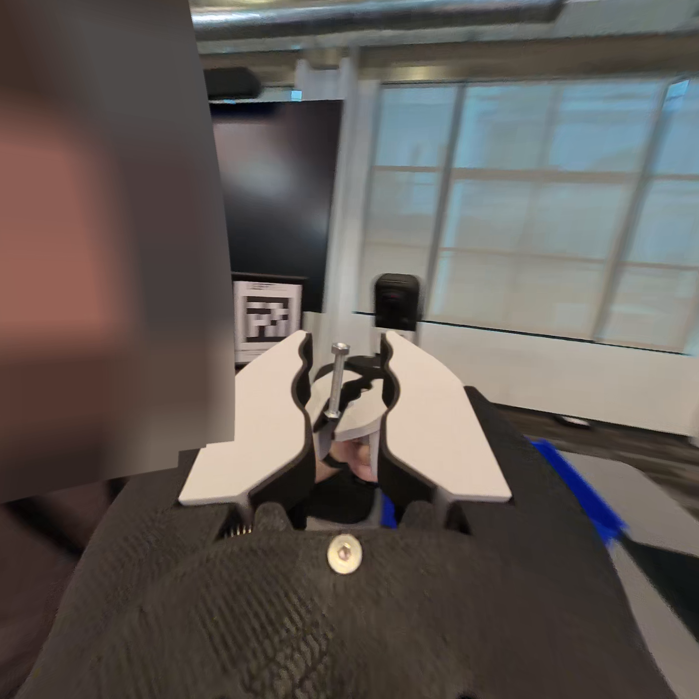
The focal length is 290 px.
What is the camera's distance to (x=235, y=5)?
199.6 cm

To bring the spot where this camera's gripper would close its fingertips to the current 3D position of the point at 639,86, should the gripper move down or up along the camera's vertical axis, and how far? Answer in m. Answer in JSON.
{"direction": "up", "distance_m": 2.014}

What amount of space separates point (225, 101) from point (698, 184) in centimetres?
344.9

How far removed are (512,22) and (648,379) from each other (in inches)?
113.87

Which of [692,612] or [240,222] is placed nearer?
[692,612]

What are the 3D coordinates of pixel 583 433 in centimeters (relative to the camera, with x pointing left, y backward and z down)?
(-203.7, -255.7, 73.5)

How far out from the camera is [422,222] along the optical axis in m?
2.780

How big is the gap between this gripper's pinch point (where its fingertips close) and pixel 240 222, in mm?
1635

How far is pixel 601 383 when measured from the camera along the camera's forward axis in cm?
266.5

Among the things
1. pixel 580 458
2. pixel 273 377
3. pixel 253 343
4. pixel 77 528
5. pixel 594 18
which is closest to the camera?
pixel 273 377

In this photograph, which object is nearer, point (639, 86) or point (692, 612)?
point (692, 612)

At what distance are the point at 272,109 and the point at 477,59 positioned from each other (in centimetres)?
207.3

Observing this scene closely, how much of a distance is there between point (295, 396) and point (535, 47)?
11.246 feet

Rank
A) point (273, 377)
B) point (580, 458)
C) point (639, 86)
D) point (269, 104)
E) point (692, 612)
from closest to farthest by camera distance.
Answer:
point (273, 377)
point (692, 612)
point (580, 458)
point (269, 104)
point (639, 86)

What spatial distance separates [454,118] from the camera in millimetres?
2550

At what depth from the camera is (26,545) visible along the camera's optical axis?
0.252 meters

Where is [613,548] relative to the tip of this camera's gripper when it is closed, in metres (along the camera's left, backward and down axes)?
(-0.407, -0.305, 0.313)

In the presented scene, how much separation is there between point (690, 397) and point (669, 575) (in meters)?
3.276

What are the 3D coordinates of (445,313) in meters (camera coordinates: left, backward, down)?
(-0.954, -2.906, -0.355)

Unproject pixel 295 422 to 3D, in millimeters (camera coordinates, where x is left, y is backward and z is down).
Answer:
(15, -81, 20)

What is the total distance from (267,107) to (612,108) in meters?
2.745

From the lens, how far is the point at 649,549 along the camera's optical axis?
455 mm

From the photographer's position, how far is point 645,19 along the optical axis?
162.2 centimetres

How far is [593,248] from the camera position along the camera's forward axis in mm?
2537

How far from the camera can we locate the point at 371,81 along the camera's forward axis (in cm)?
255.9

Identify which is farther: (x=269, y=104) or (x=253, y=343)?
(x=269, y=104)

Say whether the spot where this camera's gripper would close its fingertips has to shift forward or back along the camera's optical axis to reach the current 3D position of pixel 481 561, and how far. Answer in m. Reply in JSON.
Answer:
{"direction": "back", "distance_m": 0.096}
